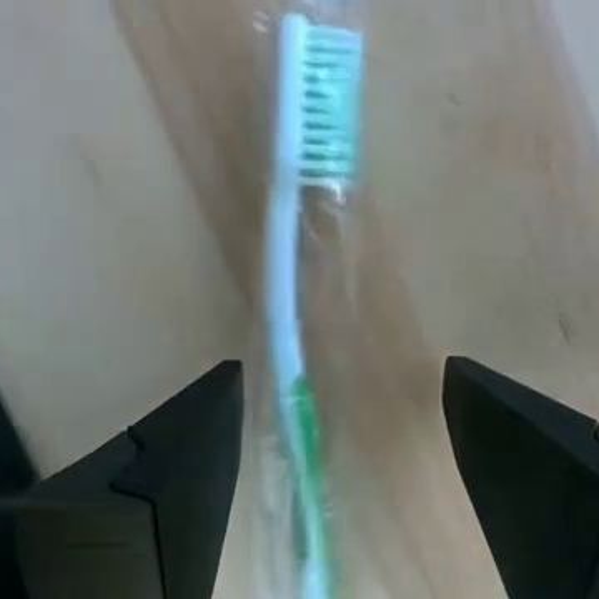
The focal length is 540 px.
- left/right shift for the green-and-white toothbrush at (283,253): Left by 14 mm
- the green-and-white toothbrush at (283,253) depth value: 105 mm
